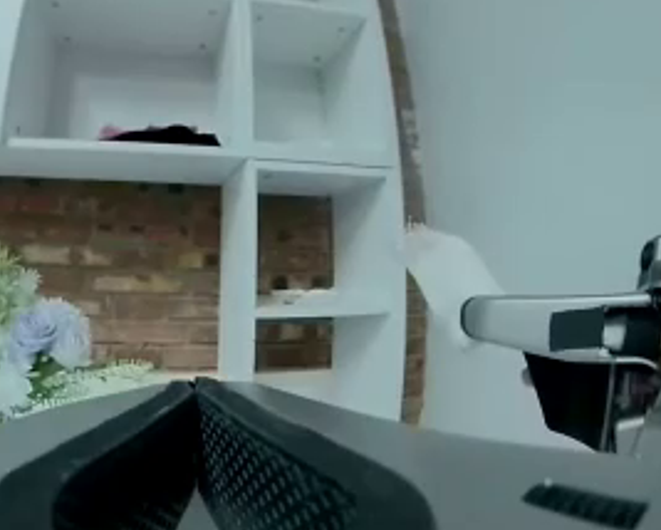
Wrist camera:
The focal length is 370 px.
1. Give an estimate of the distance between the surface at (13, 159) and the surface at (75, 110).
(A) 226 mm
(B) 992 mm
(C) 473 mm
(A)
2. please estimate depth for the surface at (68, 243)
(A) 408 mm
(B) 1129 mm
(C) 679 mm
(C)
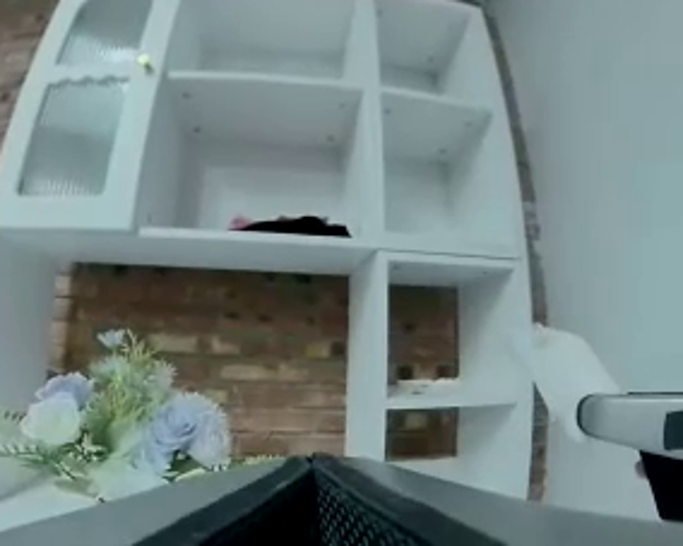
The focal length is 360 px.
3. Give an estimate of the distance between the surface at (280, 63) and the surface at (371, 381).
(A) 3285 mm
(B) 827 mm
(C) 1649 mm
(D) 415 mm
(B)
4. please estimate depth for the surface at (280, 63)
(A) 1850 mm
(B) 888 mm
(B)
